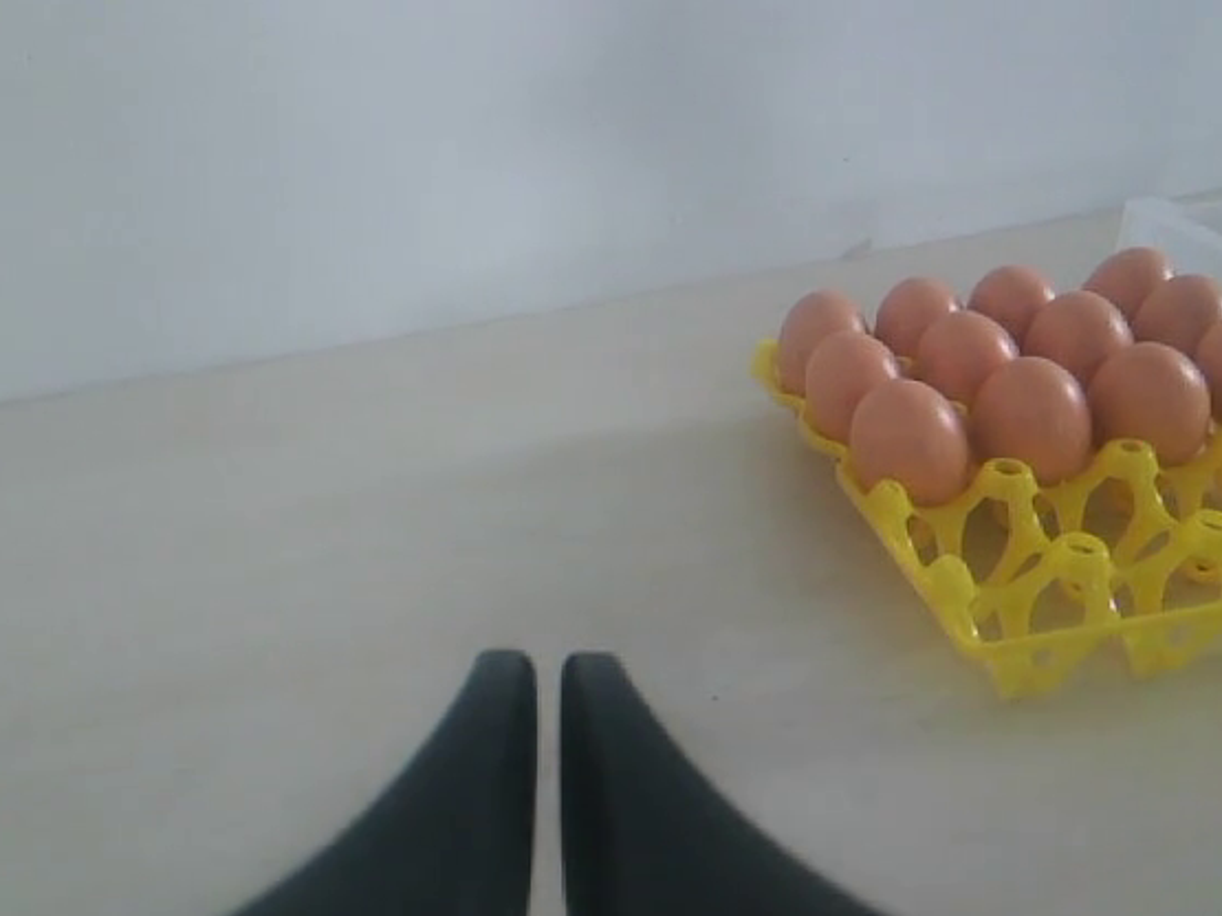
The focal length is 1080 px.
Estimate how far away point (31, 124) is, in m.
0.457
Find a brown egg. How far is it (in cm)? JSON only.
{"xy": [1150, 397], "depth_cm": 33.2}
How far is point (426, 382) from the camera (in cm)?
49.7
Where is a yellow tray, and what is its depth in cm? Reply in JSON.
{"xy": [1141, 555], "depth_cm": 31.8}
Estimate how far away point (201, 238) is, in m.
0.499
